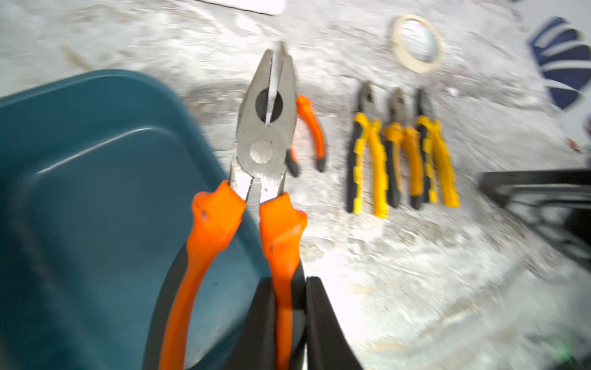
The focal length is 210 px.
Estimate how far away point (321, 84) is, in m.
0.283
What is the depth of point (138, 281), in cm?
17.9
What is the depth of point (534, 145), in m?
0.387
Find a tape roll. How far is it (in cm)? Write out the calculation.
Position in the image: (417, 66)
Endpoints: (398, 17), (433, 68)
Span in the image = √((433 − 398)² + (68 − 17)²) = 62 px
Physical span ≈ 10.5 cm
Depth = focal length × physical span / span in the image = 210 × 10.5 / 62 = 35.6 cm
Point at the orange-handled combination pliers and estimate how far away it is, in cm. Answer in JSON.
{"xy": [218, 208], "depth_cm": 8.1}
